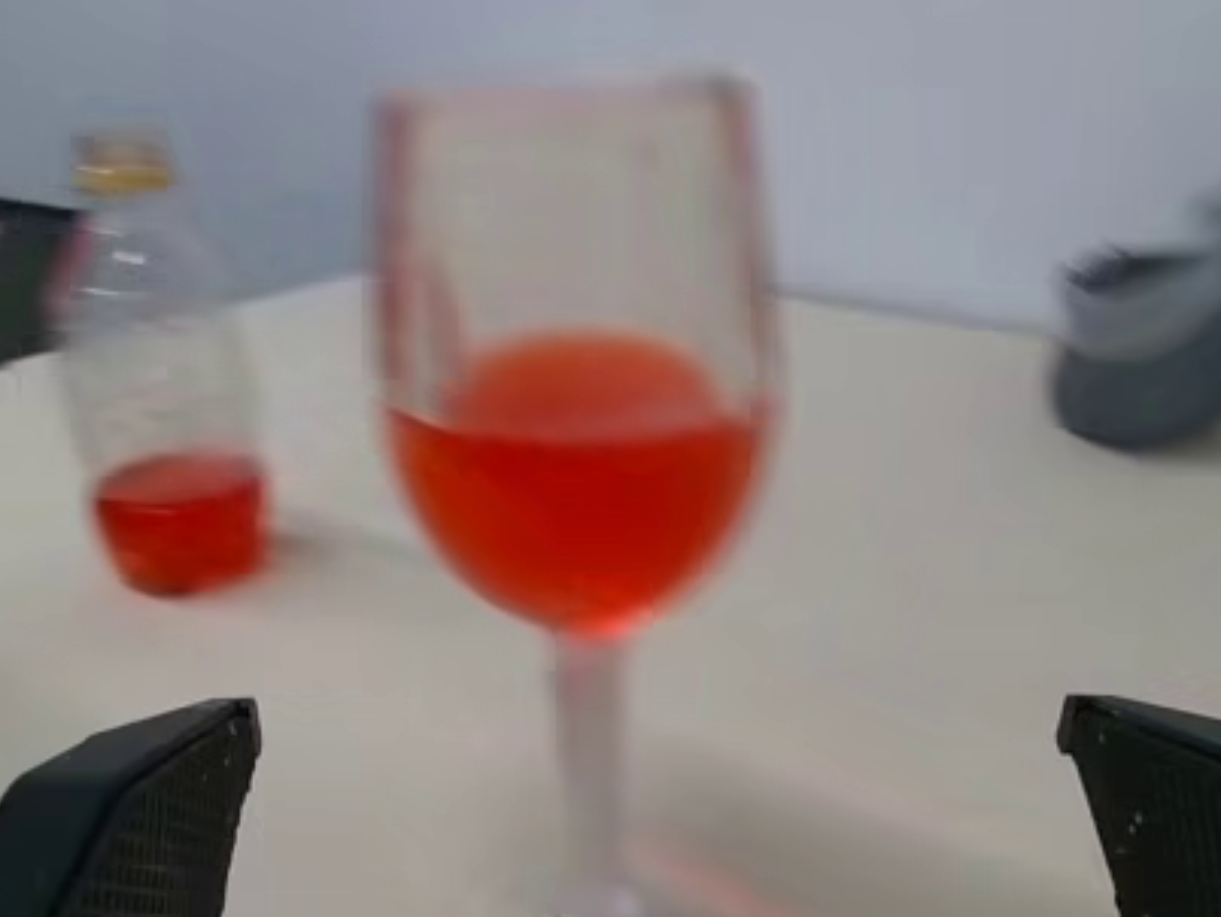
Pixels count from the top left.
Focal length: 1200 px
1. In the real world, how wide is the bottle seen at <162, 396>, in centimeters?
5.8 centimeters
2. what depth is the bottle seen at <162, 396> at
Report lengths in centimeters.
39.8 centimeters
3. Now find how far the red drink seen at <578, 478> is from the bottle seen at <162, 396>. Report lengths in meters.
0.253 meters
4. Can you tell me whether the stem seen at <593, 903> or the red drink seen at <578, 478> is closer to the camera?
the red drink
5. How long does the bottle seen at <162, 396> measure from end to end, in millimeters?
155 millimeters
